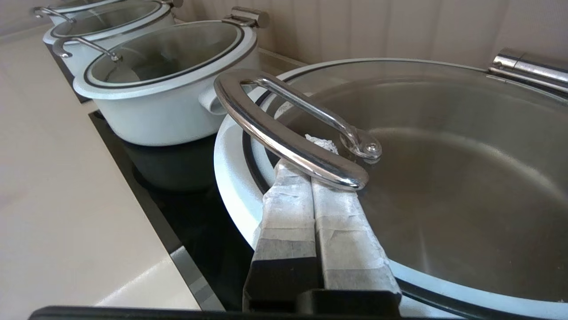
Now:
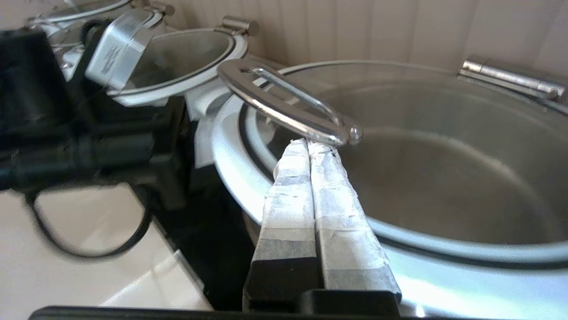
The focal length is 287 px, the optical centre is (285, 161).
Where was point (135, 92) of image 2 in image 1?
[138, 84]
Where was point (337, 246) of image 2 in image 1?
on the gripper
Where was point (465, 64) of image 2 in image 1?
[496, 60]
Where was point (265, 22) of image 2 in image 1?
[276, 14]
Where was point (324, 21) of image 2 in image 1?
[338, 13]
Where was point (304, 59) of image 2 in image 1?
[316, 54]
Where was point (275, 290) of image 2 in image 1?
on the gripper
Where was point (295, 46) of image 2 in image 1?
[307, 39]
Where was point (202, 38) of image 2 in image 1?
[209, 29]
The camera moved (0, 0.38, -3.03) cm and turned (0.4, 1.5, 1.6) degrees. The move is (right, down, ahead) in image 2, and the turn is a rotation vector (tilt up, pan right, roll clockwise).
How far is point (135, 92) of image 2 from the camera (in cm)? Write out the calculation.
Same point in image 1: (138, 84)
Lens distortion: small
Without the rotation = (138, 84) rotated by (-0.4, -1.5, -1.6) degrees = (127, 89)
Disparity in x = 127 − 135 = -8 px, too small to triangulate
Estimated depth ≈ 45.5 cm
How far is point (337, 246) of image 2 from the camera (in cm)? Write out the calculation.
Same point in image 1: it moves with the camera, so can't triangulate
Estimated depth ≈ 7.8 cm
